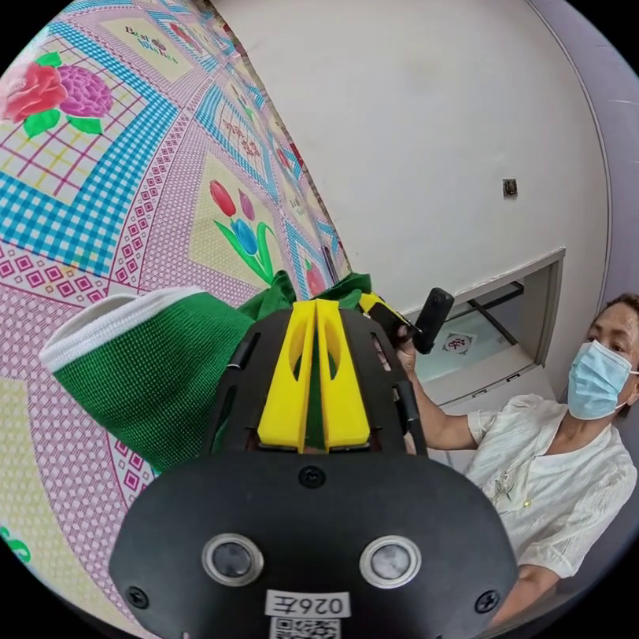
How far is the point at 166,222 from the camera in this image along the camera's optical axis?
0.173 metres

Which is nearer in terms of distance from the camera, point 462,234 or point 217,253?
point 217,253

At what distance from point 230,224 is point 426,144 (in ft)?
4.246

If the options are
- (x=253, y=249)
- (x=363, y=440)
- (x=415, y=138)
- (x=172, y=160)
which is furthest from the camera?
(x=415, y=138)

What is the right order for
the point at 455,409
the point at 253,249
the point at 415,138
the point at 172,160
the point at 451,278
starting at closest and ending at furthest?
the point at 172,160 < the point at 253,249 < the point at 415,138 < the point at 451,278 < the point at 455,409

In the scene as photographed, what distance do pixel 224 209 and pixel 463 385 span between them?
2850 mm

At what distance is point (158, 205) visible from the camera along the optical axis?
0.164m

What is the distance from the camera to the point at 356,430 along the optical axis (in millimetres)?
66

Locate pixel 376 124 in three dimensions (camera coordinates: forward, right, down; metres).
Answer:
(0.904, 0.319, -1.069)

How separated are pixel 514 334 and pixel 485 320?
2.083 feet

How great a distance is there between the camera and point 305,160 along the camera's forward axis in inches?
40.59

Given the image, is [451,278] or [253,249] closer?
[253,249]

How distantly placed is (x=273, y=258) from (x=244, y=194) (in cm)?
13.2

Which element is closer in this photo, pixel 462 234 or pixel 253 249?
pixel 253 249

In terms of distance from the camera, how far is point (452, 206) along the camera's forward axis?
1086 millimetres

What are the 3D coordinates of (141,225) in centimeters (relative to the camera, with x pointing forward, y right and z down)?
(14.3, -15.6, -7.9)

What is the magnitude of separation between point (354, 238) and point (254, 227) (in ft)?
3.359

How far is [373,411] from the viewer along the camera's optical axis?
7.1cm

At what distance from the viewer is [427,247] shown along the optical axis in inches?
48.95

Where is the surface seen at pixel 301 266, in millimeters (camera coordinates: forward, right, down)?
(567, -46, -139)

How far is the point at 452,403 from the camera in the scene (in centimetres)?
214.1

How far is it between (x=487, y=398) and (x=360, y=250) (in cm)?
210.9

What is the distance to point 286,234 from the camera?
522 millimetres
